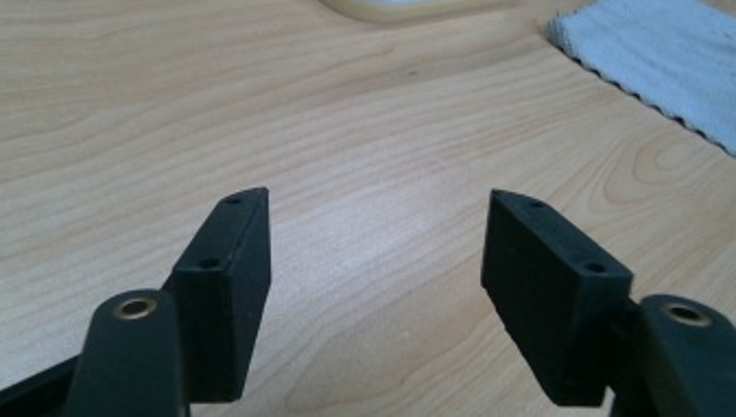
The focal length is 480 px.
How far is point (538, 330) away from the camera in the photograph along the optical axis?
84 millimetres

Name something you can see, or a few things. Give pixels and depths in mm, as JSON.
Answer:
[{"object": "cloth", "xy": [699, 57], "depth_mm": 363}]

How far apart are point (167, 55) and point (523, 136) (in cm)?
17.3

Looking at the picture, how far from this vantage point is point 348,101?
0.220 meters

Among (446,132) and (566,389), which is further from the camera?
(446,132)

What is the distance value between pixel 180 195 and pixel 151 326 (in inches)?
4.32

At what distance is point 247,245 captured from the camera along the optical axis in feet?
0.263

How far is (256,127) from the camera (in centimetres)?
19.3

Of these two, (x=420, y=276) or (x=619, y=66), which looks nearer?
(x=420, y=276)

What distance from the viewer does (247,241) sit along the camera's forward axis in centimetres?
8.0

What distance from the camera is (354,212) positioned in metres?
0.179

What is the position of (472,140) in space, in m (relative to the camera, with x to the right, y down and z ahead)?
(0.049, -0.032, 0.227)

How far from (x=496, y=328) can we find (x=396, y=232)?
0.048 m

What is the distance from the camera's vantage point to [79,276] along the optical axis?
134 mm

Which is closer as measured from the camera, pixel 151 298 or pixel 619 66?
pixel 151 298

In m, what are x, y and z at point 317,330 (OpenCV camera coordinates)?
(-0.016, 0.037, 0.145)

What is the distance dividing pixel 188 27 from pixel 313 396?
0.182 meters

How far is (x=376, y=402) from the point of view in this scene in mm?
137
